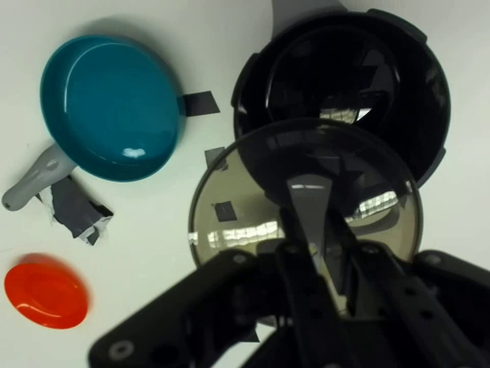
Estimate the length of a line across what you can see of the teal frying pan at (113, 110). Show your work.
Physical span ≈ 10.4 cm
Edge pixels: (43, 116), (169, 157)
Apparent span = √((169 - 43)² + (157 - 116)²) = 133 px
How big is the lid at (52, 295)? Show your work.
Physical span ≈ 9.4 cm
Edge pixels: (7, 297), (86, 294)
Apparent span = √((86 - 7)² + (297 - 294)²) = 79 px
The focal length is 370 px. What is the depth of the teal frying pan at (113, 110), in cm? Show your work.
Depth = focal length · physical span / apparent span = 370 · 10.4 / 133 = 28.9 cm
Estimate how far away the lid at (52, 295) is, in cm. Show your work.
Depth = focal length · physical span / apparent span = 370 · 9.4 / 79 = 44.0 cm
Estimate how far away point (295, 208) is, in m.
0.16
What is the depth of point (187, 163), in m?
0.32
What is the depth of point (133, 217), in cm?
35.7
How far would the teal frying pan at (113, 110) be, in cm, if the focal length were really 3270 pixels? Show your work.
Depth = focal length · physical span / apparent span = 3270 · 10.4 / 133 = 255.7 cm
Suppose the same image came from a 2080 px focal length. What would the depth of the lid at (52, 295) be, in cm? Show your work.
Depth = focal length · physical span / apparent span = 2080 · 9.4 / 79 = 247.5 cm
